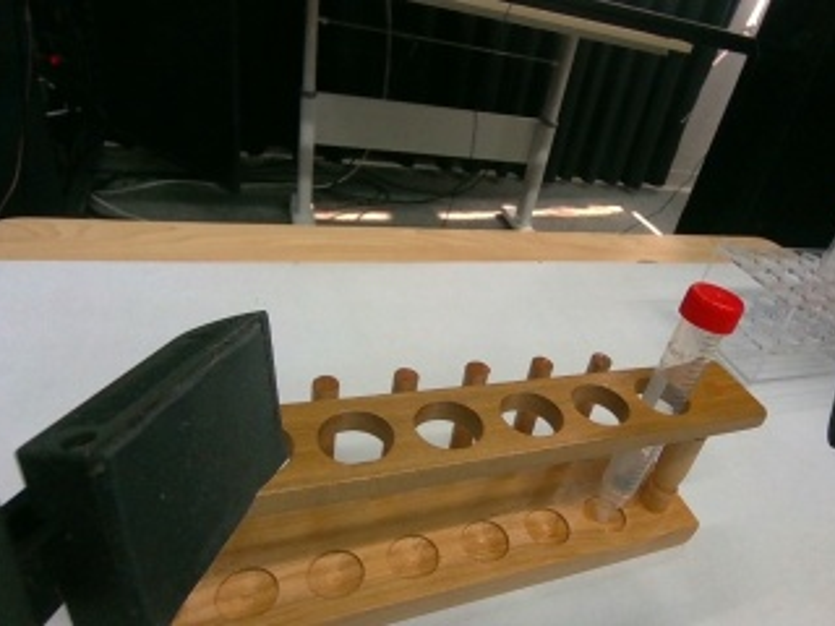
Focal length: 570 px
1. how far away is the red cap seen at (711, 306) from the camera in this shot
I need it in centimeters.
20.0 centimeters or so.
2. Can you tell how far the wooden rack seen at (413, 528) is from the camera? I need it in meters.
About 0.230 meters from the camera.
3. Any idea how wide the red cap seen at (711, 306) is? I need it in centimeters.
Around 1.9 centimeters, I'd say.
